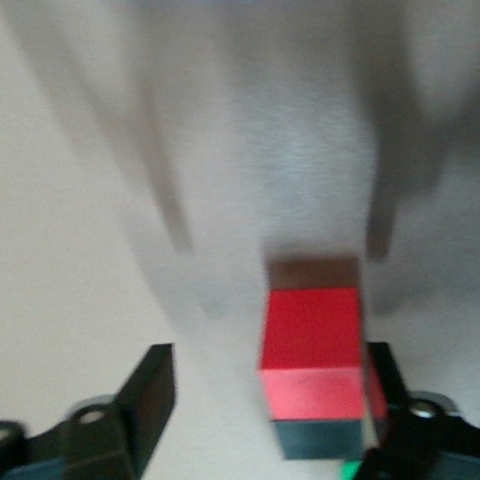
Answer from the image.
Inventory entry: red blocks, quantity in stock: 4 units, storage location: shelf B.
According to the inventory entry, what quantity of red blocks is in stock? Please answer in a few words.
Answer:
4 units
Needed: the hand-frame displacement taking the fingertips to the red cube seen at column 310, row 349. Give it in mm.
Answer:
14 mm right, then 5 mm up, then 2 mm back
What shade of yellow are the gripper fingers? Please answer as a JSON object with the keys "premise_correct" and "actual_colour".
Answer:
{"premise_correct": false, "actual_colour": "black"}
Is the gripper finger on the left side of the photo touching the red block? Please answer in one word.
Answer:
No
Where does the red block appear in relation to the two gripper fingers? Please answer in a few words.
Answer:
Between the two fingers
